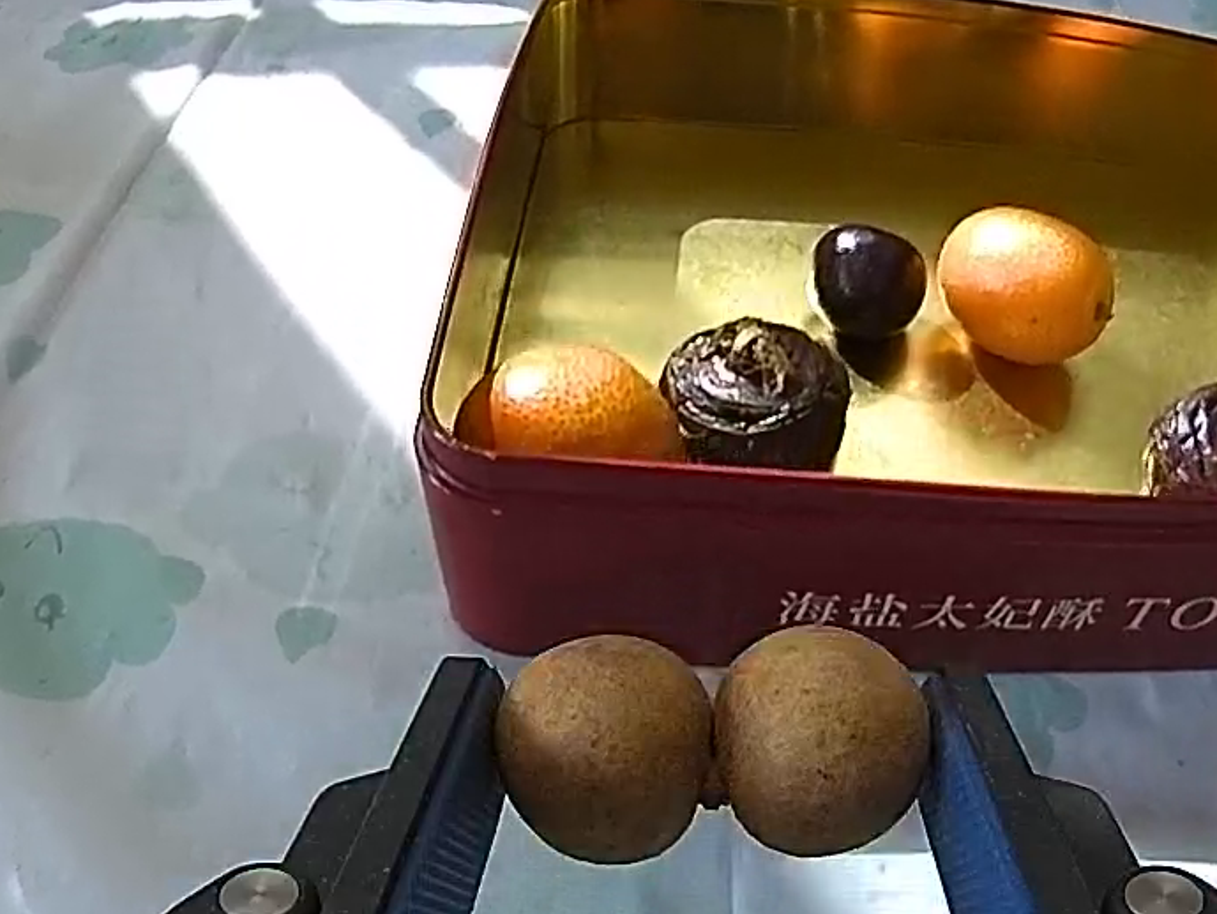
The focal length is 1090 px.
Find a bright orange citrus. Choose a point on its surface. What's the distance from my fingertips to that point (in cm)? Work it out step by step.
Where the fingertips would meet: pixel (705, 683), depth ~ 13.1 cm
Bright orange citrus: pixel (569, 398), depth ~ 17.6 cm
Ahead = object depth - fingertip depth = 17.6 - 13.1 = 4.5 cm
Right of the fingertips ~ -2.2 cm
Down from the fingertips ~ -3.5 cm
Straight-line distance = sqrt(ahead**2 + right**2 + down**2) = sqrt(4.5**2 + (-2.2)**2 + (-3.5)**2) = 6.1 cm
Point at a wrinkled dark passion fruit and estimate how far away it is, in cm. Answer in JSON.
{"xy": [755, 391], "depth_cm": 20.5}
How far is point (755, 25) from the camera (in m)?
0.289
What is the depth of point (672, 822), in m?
0.106
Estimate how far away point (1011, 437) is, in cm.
23.4
